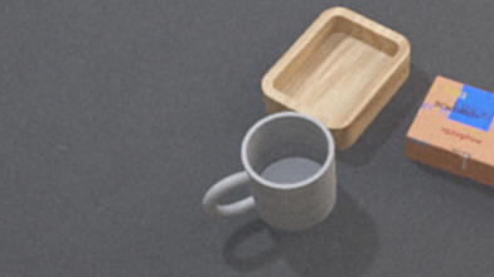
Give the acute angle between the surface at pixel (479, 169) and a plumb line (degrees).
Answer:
0°.
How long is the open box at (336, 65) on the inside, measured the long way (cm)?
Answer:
10 centimetres.
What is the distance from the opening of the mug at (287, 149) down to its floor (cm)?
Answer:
6 centimetres.
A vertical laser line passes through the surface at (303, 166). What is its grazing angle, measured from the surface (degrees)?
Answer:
90°.
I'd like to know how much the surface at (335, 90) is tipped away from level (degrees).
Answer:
0°.
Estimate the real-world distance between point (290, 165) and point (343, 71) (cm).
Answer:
11 centimetres.
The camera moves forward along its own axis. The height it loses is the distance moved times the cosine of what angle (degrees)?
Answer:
36°.
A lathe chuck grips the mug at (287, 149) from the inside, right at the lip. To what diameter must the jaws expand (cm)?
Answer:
7 centimetres.
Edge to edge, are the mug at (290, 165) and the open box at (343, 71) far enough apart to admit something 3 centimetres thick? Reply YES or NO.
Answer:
NO.
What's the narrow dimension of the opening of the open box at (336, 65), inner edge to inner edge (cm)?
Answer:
8 centimetres.
